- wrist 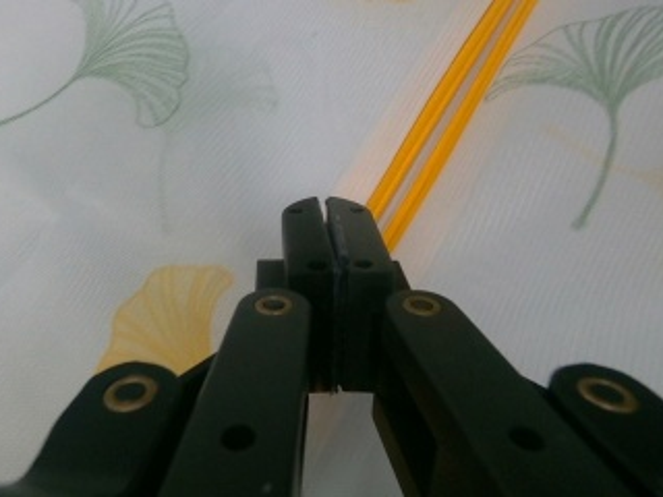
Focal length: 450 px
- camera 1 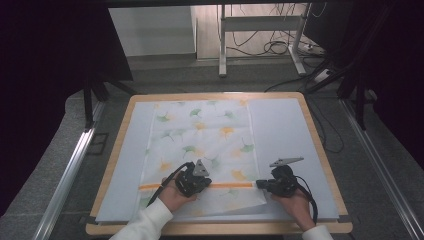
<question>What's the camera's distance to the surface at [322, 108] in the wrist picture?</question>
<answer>0.126 meters.</answer>
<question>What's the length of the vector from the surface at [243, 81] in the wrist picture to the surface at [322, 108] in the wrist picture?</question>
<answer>0.024 meters.</answer>
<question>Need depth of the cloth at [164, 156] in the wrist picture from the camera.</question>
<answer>0.118 meters.</answer>
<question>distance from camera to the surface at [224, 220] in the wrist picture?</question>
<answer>0.114 meters.</answer>
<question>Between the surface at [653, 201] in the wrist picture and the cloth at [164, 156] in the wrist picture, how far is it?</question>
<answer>0.129 meters.</answer>
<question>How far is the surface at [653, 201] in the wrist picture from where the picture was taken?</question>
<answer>0.124 meters.</answer>
